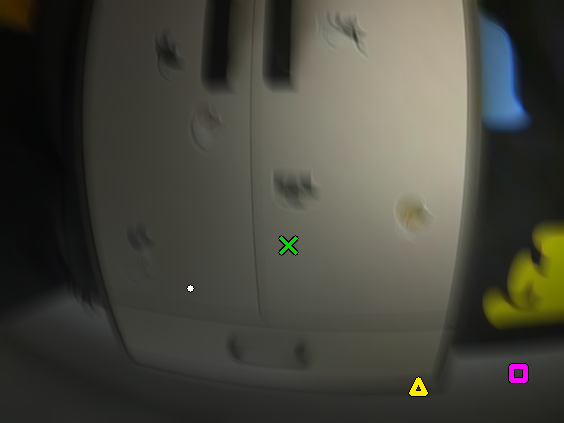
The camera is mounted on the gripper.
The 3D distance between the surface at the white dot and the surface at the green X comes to 17 cm.
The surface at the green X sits 44 cm from the camera.
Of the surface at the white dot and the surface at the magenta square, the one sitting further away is the surface at the magenta square.
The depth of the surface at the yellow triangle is 49 cm.
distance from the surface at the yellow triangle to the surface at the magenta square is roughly 70 cm
